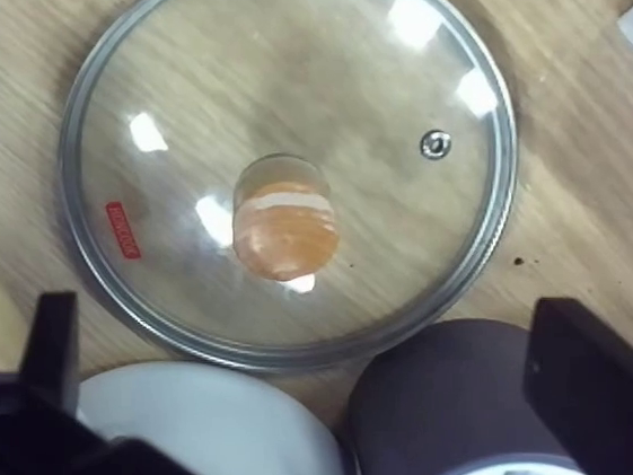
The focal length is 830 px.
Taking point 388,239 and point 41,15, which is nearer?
point 41,15

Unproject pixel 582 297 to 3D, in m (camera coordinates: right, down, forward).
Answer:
(0.107, 0.025, 0.370)

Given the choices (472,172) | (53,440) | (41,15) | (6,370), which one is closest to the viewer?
(53,440)

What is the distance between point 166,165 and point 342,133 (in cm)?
7.1

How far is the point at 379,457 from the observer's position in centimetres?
32.8

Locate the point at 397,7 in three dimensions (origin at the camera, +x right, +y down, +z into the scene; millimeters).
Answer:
(29, -84, 313)

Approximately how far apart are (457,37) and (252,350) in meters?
0.153

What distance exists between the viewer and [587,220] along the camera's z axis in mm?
356

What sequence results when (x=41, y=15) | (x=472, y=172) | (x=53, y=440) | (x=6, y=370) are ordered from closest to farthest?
(x=53, y=440), (x=6, y=370), (x=41, y=15), (x=472, y=172)

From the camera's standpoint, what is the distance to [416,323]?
35.8 cm

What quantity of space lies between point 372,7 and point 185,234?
0.381 feet

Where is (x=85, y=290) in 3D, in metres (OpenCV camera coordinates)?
(-0.101, 0.023, 0.352)

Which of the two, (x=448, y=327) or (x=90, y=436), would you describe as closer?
(x=90, y=436)

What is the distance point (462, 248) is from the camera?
0.355 metres

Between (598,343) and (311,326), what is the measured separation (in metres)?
0.224

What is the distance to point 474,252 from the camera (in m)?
0.353

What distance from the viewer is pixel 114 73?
0.314 m

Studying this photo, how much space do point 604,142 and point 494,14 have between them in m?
0.067

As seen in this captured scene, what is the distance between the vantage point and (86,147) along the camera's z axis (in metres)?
0.324

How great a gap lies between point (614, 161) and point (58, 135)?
8.56 inches

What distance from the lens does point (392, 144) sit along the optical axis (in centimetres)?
33.5

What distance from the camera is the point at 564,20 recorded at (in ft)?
1.056
